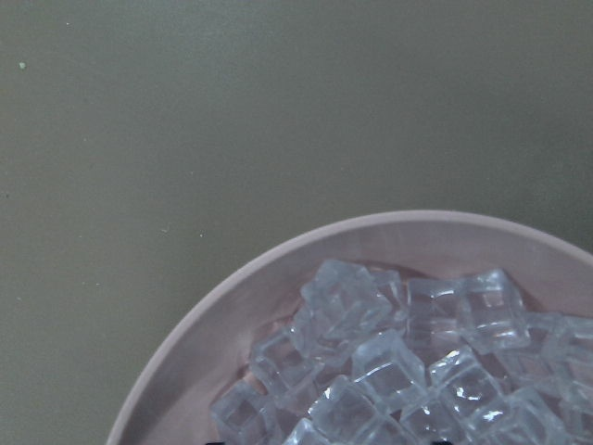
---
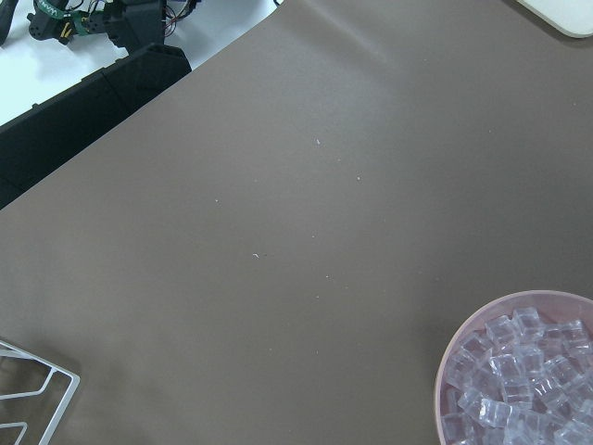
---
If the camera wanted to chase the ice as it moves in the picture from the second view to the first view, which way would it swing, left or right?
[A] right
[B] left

B

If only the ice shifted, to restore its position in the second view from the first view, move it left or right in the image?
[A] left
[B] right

B

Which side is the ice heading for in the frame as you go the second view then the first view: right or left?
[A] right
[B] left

B

